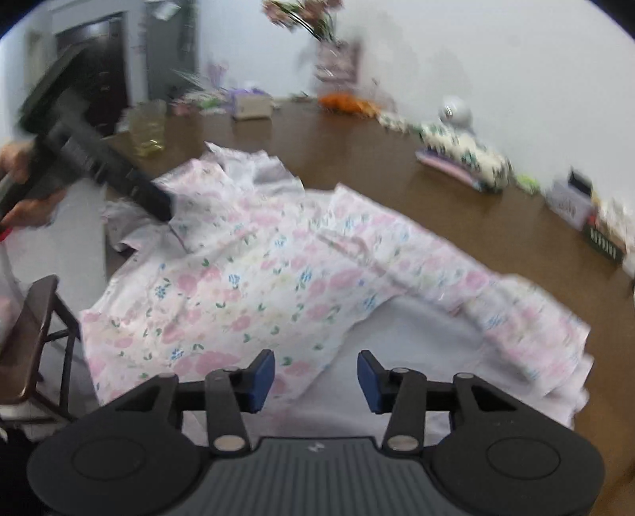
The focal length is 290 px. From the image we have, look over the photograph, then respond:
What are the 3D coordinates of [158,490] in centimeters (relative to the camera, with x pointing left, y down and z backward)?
(2.8, 3.7, -3.9)

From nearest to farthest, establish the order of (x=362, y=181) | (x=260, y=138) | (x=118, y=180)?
(x=118, y=180) < (x=362, y=181) < (x=260, y=138)

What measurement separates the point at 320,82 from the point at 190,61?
221.7 cm

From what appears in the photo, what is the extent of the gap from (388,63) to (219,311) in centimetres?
83.4

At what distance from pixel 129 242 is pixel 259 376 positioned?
0.236m

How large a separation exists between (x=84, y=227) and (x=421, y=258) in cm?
207.1

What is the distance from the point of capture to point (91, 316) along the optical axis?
0.675ft

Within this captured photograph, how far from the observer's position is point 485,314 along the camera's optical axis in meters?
0.197

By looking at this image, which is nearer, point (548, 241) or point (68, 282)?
point (548, 241)

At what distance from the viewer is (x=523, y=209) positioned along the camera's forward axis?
0.391 meters

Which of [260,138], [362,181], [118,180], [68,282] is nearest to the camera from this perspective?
[118,180]

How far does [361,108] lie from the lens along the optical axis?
2.250ft

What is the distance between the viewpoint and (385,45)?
0.619 metres

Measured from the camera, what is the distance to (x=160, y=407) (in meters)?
0.068

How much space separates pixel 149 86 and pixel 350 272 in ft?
9.621

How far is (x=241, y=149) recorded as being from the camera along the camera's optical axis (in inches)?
18.57

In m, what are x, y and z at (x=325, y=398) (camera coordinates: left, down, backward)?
(-0.007, 0.066, -0.171)

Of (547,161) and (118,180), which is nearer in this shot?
(118,180)

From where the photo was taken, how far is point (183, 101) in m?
1.829

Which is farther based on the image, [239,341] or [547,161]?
[547,161]

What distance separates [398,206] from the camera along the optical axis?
1.156ft

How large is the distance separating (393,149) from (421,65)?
339mm

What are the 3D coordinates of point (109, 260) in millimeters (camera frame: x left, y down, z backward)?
(215, -29, -258)
